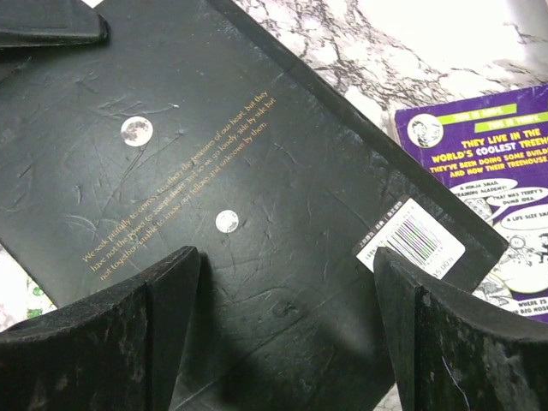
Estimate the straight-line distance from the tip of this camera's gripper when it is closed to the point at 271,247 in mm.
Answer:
7

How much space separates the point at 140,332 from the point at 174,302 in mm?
23

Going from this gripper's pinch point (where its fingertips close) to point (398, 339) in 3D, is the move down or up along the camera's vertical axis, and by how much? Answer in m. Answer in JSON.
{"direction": "down", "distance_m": 0.021}

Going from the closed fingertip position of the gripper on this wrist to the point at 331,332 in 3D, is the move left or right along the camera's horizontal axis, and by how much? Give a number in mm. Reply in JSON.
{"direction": "right", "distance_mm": 18}

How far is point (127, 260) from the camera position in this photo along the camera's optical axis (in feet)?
0.514

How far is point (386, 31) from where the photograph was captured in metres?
0.285

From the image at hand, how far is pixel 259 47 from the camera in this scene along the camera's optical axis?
0.568 feet

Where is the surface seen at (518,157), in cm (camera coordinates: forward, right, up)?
(22.4, 15.5, 3.1)

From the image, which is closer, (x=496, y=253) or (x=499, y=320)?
(x=499, y=320)

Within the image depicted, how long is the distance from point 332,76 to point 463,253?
0.631 ft

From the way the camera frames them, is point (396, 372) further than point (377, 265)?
No

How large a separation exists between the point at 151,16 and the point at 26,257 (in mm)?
122

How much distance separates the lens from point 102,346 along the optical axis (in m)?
0.077

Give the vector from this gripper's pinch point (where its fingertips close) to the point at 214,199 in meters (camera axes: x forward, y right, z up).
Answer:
(0.010, -0.029, 0.022)

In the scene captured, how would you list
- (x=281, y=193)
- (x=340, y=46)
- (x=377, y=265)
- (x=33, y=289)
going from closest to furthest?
(x=377, y=265) → (x=281, y=193) → (x=340, y=46) → (x=33, y=289)

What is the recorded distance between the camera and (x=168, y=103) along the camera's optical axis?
0.170 m

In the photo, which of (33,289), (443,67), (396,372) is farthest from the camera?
(33,289)

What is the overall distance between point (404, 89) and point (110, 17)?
19.9 centimetres

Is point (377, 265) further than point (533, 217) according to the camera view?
No

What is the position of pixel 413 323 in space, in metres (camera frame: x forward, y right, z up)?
(0.094, 0.037, -0.031)

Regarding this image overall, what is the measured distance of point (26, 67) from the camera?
7.05 inches

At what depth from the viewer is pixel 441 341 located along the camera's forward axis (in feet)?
0.249

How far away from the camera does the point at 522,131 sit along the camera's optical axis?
226 mm

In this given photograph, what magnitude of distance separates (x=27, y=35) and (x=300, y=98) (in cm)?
12.3

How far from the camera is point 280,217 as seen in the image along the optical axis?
15.6 centimetres

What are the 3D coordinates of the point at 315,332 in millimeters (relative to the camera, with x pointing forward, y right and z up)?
(142, 16, -49)

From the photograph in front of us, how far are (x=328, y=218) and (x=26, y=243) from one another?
0.128 meters
